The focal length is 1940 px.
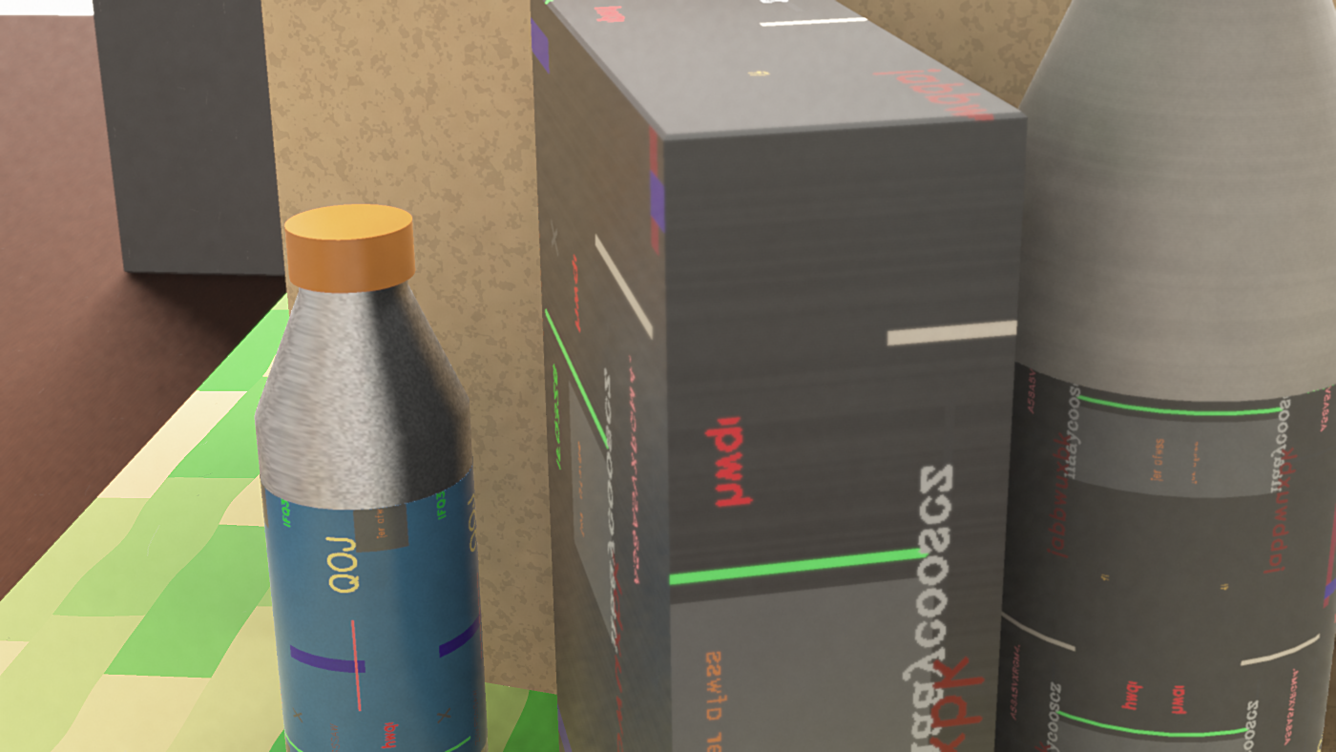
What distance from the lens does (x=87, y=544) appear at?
2.157 feet

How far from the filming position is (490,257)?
51.8 centimetres

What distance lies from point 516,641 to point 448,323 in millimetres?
97

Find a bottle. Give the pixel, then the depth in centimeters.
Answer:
(369, 502), 45.8 centimeters

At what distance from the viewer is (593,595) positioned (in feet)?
1.418

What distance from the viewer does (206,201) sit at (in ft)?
9.996

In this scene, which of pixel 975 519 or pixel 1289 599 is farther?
pixel 1289 599

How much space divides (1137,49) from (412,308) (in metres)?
0.188

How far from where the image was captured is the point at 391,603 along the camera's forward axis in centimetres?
46.8

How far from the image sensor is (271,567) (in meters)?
0.480

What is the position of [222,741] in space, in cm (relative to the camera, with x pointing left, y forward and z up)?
(12.4, 53.8, -10.1)

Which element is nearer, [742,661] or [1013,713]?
[742,661]

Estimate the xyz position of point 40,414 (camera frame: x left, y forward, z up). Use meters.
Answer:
(0.823, 2.540, -0.051)

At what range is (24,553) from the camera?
7.061ft

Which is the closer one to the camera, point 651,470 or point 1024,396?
point 651,470

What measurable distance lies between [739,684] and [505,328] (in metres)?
0.198

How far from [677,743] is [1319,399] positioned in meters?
0.138

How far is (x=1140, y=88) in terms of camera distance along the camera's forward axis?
13.97 inches
